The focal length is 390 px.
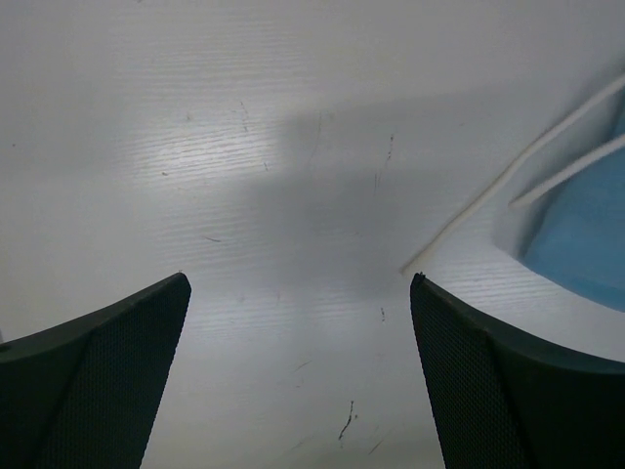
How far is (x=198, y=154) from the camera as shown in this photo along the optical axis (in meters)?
0.272

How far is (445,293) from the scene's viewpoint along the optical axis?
0.398 ft

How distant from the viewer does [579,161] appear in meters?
0.286

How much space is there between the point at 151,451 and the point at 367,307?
22.5 centimetres

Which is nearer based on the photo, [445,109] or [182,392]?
[445,109]

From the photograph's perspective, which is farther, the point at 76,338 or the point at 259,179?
the point at 259,179

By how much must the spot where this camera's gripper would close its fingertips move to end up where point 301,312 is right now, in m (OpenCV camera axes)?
(-0.003, 0.042, 0.154)

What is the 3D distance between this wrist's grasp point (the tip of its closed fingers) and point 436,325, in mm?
56

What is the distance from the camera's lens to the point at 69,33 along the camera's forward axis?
0.819 feet

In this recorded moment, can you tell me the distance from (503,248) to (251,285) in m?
0.199

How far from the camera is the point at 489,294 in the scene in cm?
30.8

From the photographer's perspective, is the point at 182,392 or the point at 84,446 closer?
the point at 84,446

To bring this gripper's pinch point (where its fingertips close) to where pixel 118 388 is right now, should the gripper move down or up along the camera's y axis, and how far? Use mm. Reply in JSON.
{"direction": "down", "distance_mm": 21}

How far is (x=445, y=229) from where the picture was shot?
294mm

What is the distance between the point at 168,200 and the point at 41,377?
0.223 meters

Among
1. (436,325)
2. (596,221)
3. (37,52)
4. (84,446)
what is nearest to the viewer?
(84,446)

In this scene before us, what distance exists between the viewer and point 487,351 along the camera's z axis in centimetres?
8.1

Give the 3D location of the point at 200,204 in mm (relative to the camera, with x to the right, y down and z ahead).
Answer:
(-82, -24, 280)

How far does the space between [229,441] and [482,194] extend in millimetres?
291

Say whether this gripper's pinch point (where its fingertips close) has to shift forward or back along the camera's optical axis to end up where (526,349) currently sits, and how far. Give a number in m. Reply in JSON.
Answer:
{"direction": "back", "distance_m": 0.072}

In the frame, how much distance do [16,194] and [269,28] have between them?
0.703ft

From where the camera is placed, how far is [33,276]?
28.6 cm

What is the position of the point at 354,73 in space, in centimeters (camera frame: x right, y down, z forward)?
(2.9, -11.4, 26.4)

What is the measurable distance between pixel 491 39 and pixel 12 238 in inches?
14.66

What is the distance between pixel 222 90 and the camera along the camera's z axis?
263 mm

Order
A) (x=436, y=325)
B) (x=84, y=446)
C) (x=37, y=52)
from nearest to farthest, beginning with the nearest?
(x=84, y=446), (x=436, y=325), (x=37, y=52)

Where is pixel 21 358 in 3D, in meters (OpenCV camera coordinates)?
(-0.052, 0.022, 0.068)
